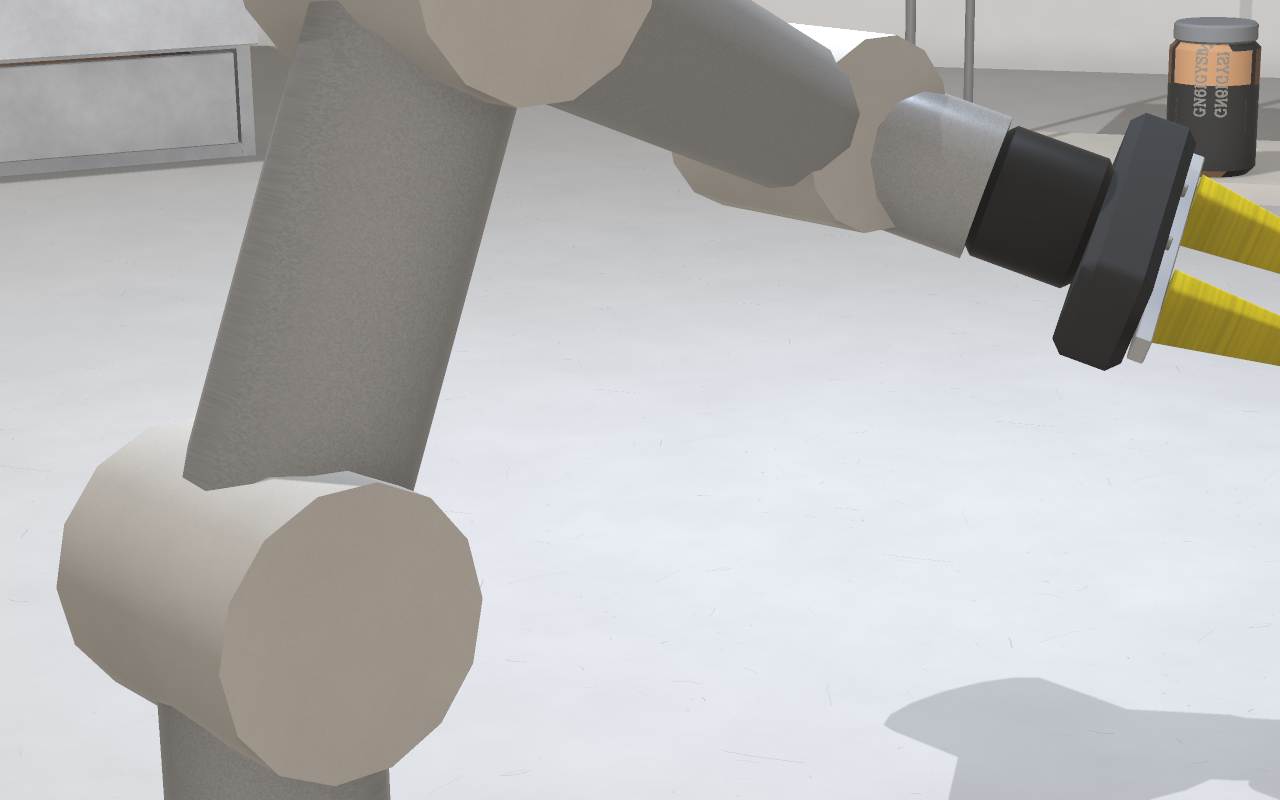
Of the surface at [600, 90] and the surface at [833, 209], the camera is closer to the surface at [600, 90].
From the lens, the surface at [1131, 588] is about 1.077 m away.
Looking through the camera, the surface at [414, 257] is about 0.561 m away.
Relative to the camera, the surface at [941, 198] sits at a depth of 0.874 m.
